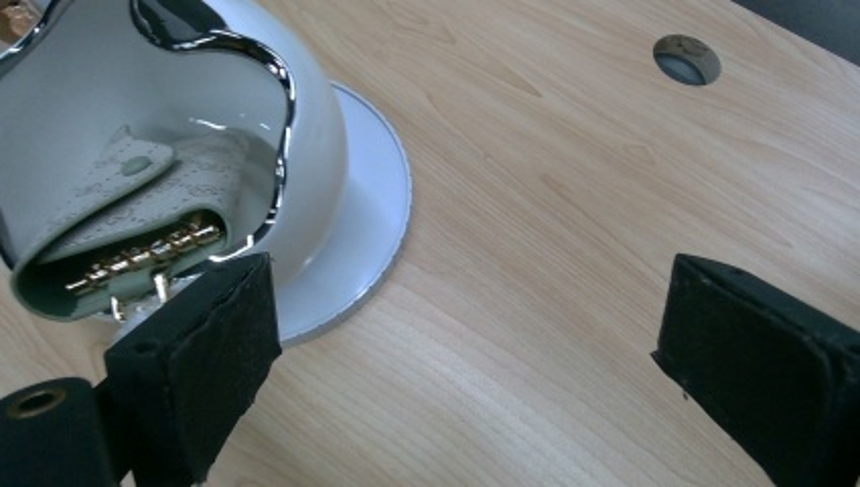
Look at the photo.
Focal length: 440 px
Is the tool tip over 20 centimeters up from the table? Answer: no
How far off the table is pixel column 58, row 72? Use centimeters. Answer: 7.4 centimeters
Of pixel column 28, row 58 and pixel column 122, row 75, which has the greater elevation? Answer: pixel column 28, row 58
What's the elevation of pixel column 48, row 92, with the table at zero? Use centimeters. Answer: 7.0 centimeters
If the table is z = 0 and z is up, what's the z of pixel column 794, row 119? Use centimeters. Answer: 0.0 centimeters
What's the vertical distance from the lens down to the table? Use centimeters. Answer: 22.2 centimeters
